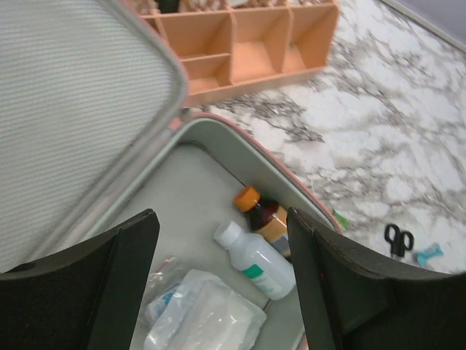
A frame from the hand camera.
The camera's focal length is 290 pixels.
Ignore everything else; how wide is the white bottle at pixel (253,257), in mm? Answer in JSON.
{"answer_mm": 40}

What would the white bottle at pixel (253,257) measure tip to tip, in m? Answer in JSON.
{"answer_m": 0.105}

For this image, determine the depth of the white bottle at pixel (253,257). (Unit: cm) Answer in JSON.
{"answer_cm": 29.9}

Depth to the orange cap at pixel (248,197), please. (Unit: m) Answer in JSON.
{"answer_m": 0.318}

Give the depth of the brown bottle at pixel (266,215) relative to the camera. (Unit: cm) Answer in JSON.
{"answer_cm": 31.7}

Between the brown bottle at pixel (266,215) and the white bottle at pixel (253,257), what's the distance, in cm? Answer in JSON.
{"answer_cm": 4.8}

